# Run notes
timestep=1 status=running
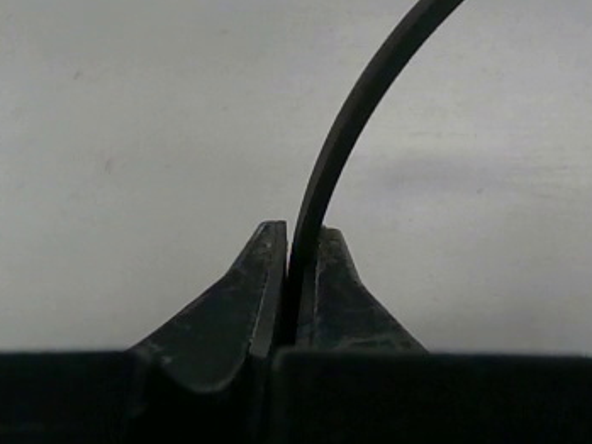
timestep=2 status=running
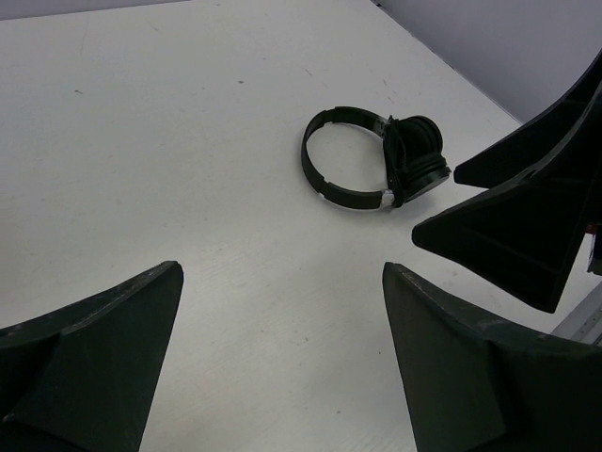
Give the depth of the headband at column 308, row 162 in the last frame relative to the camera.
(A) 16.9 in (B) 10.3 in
(A) 16.9 in
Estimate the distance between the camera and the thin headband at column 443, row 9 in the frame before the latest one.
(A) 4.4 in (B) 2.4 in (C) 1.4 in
(A) 4.4 in
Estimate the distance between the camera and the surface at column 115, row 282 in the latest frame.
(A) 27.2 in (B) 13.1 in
(B) 13.1 in
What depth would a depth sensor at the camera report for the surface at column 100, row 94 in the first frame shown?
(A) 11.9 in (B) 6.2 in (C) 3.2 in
(A) 11.9 in
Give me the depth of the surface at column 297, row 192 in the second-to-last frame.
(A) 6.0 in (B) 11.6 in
(B) 11.6 in
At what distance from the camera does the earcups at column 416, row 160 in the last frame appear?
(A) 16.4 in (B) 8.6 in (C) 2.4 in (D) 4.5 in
(A) 16.4 in
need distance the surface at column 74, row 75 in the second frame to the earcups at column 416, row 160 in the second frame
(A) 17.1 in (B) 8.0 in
(A) 17.1 in
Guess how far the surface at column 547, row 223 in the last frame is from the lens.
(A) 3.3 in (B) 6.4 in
(B) 6.4 in
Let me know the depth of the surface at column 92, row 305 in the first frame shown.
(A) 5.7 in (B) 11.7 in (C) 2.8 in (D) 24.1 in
(B) 11.7 in
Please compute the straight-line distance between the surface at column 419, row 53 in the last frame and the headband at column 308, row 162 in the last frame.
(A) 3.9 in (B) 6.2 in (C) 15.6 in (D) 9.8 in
(C) 15.6 in
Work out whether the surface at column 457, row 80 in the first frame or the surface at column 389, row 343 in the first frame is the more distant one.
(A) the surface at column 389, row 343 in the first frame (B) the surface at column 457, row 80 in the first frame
(B) the surface at column 457, row 80 in the first frame
